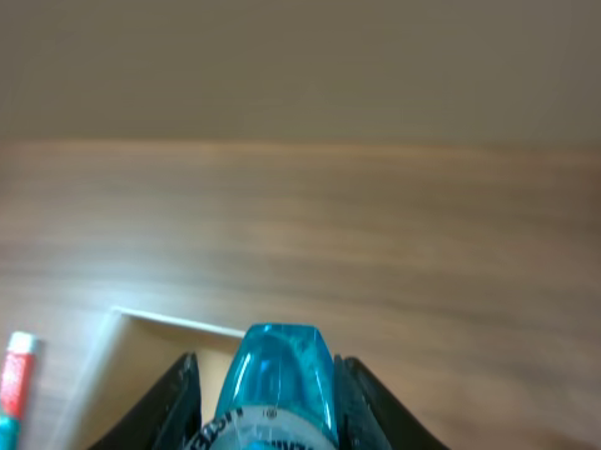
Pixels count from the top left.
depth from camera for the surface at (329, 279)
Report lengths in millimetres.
Approx. 467 millimetres
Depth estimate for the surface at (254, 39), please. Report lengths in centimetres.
Approx. 43.7 centimetres
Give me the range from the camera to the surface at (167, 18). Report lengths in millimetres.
Approx. 429 millimetres
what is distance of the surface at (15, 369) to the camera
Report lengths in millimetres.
Approx. 444 millimetres
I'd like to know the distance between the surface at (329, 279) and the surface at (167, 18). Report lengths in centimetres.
Approx. 33.9 centimetres
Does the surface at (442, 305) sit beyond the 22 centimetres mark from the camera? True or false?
True
